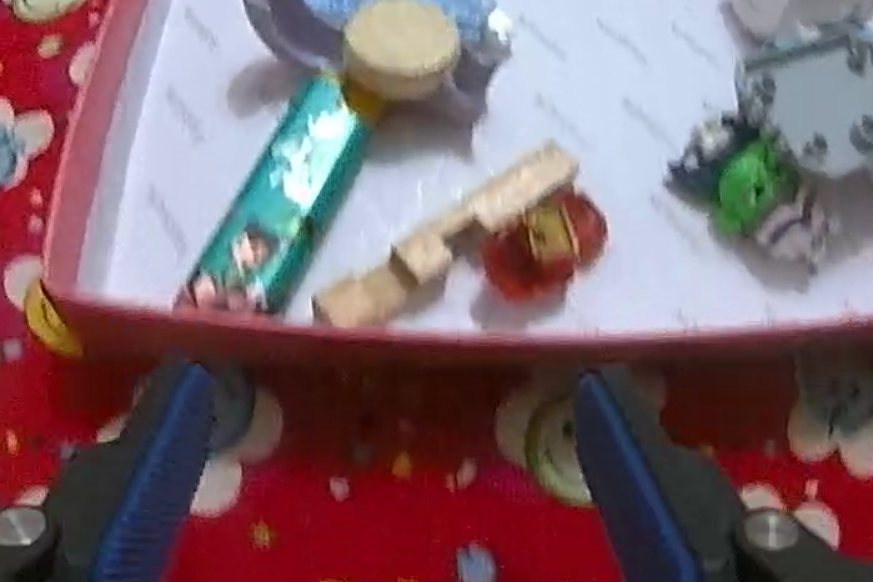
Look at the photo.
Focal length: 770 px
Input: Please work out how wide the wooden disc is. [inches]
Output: 1.2 inches.
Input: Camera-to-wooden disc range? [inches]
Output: 7.8 inches.
